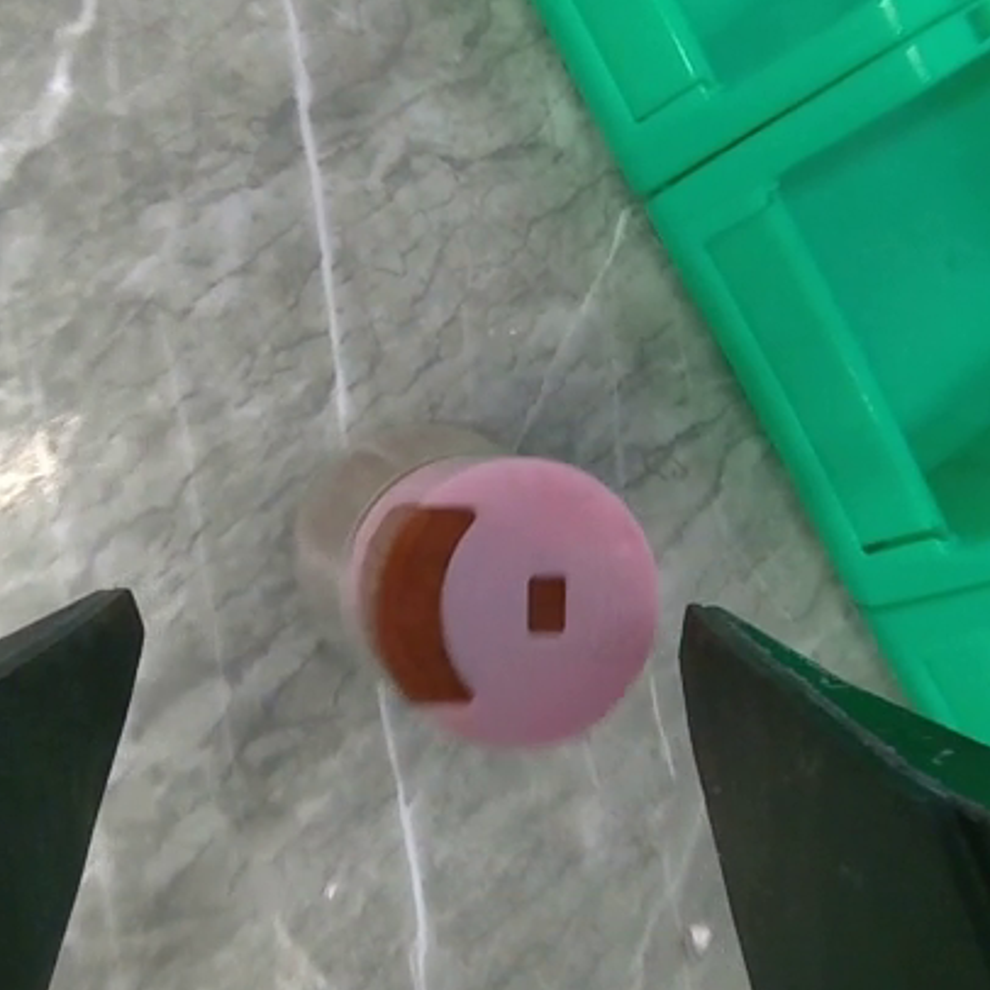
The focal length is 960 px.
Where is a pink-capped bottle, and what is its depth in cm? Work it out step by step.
Position in the image: (488, 574)
Endpoints: (395, 688), (563, 463)
Size in pixels = √((563 - 395)² + (688 - 463)²) = 281 px
Physical size ≈ 4.3 cm
Distance = focal length · physical size / size in pixels = 960 · 4.3 / 281 = 14.7 cm
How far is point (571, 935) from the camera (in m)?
0.268
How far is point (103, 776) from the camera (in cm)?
13.7
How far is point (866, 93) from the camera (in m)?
0.197
